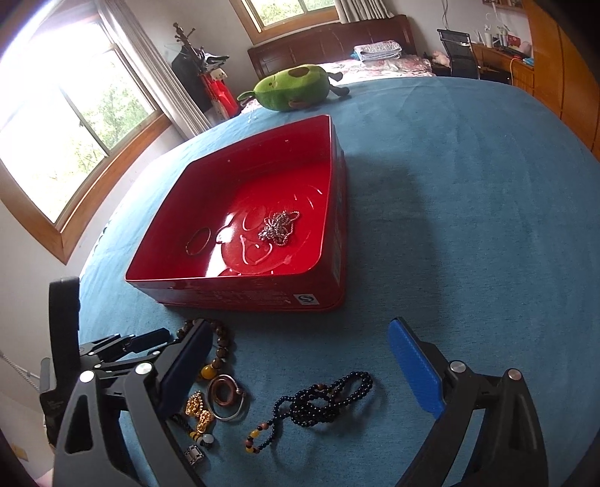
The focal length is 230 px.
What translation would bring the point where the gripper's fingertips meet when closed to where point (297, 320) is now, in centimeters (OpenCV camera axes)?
(-0.3, 2.0, 6.5)

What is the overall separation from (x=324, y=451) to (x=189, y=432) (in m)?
0.134

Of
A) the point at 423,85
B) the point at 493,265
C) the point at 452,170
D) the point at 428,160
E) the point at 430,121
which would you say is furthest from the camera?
the point at 423,85

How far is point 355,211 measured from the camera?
23.6cm

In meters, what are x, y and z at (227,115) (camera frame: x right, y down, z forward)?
(-0.732, -1.421, 1.944)

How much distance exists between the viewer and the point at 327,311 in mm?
189

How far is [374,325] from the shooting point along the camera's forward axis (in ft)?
0.553

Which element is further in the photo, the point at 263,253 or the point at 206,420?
the point at 263,253

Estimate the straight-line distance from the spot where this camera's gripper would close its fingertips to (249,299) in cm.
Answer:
6.8

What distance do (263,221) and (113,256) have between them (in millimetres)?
439

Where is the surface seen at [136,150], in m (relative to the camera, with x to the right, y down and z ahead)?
(-1.238, -0.800, 1.291)

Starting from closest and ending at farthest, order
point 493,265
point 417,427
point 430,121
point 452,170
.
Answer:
point 417,427 < point 493,265 < point 452,170 < point 430,121

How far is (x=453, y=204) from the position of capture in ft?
0.641

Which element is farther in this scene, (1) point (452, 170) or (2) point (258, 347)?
(1) point (452, 170)

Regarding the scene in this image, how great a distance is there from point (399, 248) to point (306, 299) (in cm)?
9.9

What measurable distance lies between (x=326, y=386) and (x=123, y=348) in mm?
214

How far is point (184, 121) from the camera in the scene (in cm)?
156.6

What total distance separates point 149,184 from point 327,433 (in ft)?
2.560

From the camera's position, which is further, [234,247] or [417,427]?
[234,247]

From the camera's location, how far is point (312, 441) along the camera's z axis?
0.133 meters

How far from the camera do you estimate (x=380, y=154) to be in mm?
274

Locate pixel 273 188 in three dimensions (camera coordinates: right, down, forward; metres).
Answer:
(-0.036, -0.093, 0.312)

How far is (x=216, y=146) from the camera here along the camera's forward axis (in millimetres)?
516

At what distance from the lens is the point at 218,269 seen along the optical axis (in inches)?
10.34

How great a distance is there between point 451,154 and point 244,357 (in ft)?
1.110

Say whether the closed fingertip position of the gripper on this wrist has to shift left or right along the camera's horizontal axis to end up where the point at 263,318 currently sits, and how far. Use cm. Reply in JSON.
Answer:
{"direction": "left", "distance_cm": 3.4}

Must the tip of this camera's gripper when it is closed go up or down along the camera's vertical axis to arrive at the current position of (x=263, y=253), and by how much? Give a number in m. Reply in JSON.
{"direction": "up", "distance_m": 0.039}
